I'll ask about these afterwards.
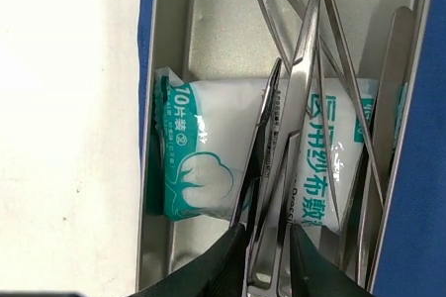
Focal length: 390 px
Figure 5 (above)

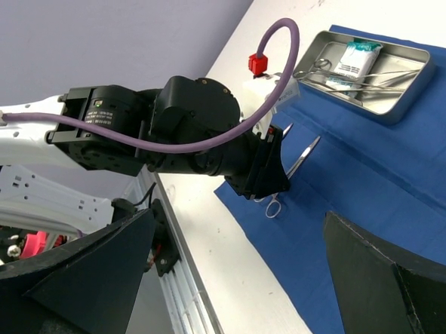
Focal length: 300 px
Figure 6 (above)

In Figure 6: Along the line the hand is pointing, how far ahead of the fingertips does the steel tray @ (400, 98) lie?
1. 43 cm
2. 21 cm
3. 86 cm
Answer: 2.
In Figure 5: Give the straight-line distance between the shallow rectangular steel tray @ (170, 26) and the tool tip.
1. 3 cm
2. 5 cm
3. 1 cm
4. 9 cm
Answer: 4.
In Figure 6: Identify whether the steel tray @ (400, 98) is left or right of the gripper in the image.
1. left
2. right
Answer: 2.
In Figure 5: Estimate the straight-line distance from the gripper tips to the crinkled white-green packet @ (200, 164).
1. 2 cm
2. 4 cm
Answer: 2.
